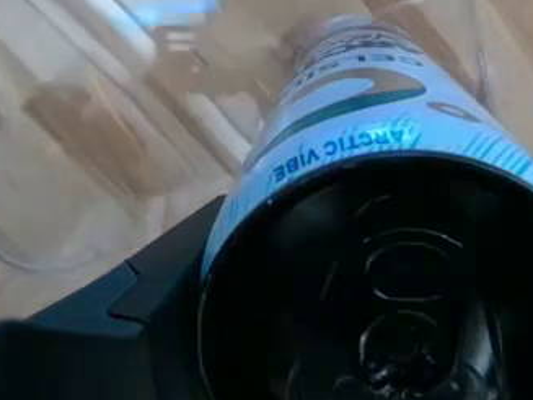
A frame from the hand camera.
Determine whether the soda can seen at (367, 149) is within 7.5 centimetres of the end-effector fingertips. Yes.
